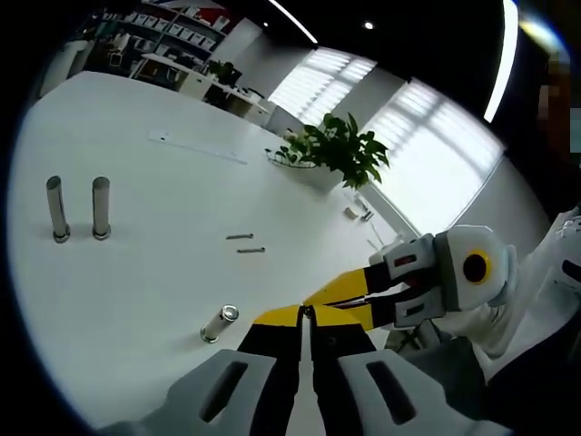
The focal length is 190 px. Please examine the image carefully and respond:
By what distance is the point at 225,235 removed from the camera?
0.872ft

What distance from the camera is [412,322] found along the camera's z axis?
0.124 meters

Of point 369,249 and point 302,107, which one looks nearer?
point 369,249

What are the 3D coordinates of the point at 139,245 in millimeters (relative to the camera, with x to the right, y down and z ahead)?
(-179, 26, 153)

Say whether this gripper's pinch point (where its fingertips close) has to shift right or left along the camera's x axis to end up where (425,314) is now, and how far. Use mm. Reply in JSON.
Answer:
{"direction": "right", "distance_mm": 101}

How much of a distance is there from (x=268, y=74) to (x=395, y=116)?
10.646ft

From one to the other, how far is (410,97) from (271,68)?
3347mm

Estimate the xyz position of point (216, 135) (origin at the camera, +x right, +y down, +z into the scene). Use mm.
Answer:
(-278, -277, 530)

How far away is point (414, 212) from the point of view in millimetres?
2067

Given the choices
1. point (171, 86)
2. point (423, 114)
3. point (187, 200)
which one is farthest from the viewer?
point (171, 86)

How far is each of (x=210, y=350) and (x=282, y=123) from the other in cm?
169.9

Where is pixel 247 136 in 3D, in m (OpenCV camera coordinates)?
(-0.239, -0.367, 0.746)

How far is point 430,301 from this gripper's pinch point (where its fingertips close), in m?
0.109

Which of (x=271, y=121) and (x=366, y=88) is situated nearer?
(x=271, y=121)

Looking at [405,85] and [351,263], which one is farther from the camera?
[405,85]

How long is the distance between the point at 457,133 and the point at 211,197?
2783 millimetres

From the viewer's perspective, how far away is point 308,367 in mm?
184

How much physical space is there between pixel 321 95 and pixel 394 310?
3.522m

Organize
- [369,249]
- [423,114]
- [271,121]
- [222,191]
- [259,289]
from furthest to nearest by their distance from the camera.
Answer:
1. [423,114]
2. [271,121]
3. [369,249]
4. [222,191]
5. [259,289]

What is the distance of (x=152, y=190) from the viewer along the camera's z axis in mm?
215

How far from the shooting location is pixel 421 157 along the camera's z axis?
199.2cm

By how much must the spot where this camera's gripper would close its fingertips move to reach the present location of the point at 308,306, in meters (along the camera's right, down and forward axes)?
(0.000, -0.003, 0.003)

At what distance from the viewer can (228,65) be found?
224.9cm

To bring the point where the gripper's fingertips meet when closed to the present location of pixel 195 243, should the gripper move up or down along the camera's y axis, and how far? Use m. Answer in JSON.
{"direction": "up", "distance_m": 0.031}

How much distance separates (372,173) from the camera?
75.4 cm

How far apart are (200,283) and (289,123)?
1.669m

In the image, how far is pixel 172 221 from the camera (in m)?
0.211
